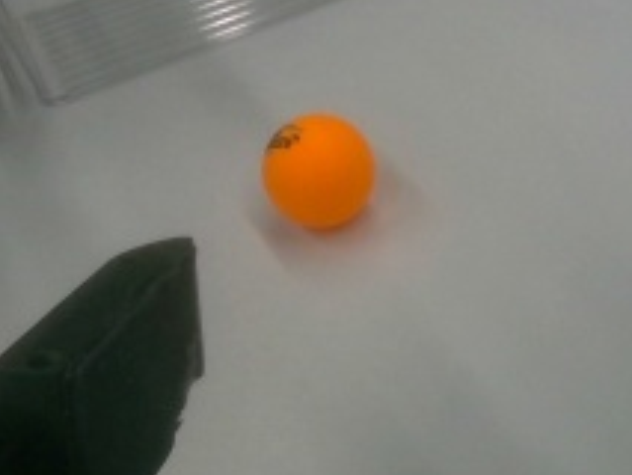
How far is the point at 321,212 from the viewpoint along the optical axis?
0.223 m

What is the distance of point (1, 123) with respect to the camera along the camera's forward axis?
12.29 inches

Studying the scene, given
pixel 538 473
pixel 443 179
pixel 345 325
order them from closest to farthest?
pixel 538 473 < pixel 345 325 < pixel 443 179

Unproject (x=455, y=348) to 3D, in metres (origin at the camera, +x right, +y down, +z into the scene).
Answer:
(0.045, 0.036, 0.203)

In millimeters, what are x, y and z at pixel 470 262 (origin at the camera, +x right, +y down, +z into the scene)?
(55, 9, 224)

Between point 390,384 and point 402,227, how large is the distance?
65mm

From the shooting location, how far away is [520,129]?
0.872 ft

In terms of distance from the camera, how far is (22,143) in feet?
0.986

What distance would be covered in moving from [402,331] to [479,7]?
0.201 m

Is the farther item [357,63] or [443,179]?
[357,63]

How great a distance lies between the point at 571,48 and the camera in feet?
0.978

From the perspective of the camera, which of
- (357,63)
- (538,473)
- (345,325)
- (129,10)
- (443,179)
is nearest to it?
(538,473)

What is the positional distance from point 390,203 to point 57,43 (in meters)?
0.211

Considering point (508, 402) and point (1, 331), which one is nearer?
point (508, 402)

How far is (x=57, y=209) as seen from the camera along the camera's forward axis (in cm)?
27.0

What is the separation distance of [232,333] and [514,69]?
0.179 metres

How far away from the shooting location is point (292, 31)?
1.099 feet

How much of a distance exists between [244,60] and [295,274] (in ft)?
0.454

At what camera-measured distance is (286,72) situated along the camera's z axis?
1.022ft

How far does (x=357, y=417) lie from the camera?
0.193 meters

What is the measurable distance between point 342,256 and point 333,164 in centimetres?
3.6

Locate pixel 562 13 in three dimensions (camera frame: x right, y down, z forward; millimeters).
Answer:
(127, -116, 319)

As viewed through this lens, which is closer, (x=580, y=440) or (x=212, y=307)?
(x=580, y=440)
